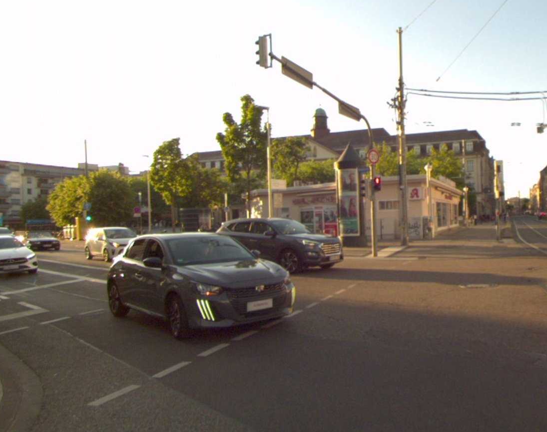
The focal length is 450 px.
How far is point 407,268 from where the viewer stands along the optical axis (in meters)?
14.2

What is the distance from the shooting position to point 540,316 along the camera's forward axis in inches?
253

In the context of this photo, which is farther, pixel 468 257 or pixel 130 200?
pixel 130 200

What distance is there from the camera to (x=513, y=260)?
1424 centimetres

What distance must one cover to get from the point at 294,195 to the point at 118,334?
29259 millimetres

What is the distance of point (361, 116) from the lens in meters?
17.1

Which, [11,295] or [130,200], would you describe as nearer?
[11,295]

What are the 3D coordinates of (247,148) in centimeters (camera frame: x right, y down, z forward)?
(-107, -347, 2459)

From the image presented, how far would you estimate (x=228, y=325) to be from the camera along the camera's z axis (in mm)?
6174

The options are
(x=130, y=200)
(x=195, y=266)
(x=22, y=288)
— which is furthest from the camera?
(x=130, y=200)

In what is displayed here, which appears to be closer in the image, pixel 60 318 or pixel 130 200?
pixel 60 318

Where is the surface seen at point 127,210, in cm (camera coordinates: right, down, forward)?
(-1465, -56, 5306)

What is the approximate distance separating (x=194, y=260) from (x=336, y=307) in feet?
8.91

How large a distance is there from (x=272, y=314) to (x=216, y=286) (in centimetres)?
86

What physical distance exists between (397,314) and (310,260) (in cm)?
511

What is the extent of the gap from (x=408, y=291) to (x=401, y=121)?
46.2 feet

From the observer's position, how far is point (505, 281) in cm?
981

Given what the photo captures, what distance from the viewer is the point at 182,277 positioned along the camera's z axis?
6.84 m

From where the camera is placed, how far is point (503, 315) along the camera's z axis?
6.72 metres

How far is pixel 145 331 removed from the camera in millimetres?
7966

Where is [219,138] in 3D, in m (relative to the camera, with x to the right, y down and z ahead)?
(-2.60, -4.23, 26.22)

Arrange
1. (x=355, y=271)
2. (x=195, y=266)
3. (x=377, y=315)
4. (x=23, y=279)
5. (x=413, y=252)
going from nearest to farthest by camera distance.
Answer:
1. (x=377, y=315)
2. (x=195, y=266)
3. (x=355, y=271)
4. (x=23, y=279)
5. (x=413, y=252)

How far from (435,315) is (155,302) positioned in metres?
4.34
